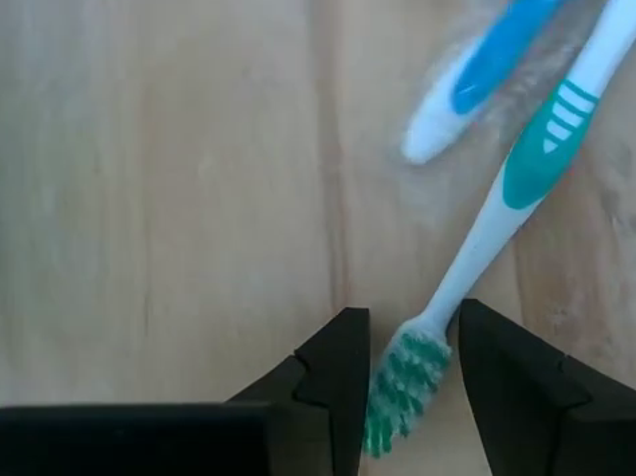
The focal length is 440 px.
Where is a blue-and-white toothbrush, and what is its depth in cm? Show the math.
Position in the image: (475, 74)
Edge pixels: (461, 55), (499, 86)
Span in the image = √((499 - 461)² + (86 - 55)²) = 49 px
Actual span ≈ 1.2 cm
Distance = focal length × actual span / span in the image = 440 × 1.2 / 49 = 10.8 cm
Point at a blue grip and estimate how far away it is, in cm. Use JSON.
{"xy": [499, 52], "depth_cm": 9.8}
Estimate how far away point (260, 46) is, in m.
0.109
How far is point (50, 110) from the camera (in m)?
0.111
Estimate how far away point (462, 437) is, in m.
0.105
